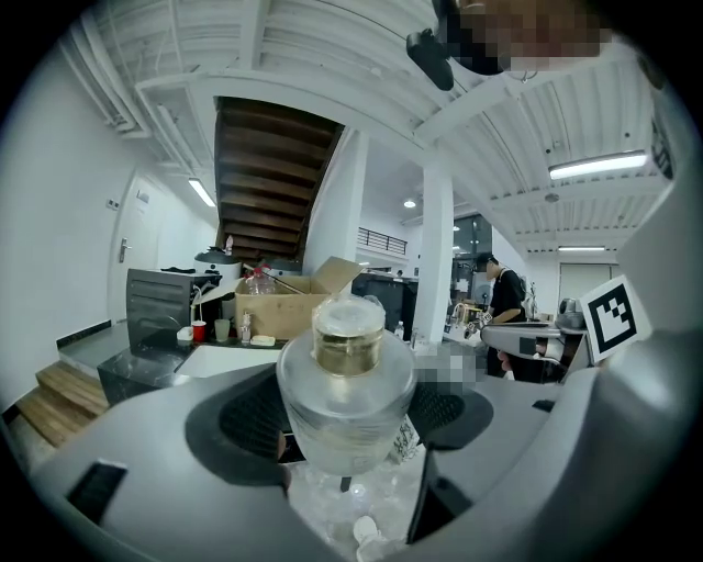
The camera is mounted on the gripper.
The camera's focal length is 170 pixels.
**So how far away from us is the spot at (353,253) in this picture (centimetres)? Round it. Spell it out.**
One hundred twenty-eight centimetres.

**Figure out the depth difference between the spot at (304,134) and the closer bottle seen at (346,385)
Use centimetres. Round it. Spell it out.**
One hundred thirty-two centimetres.

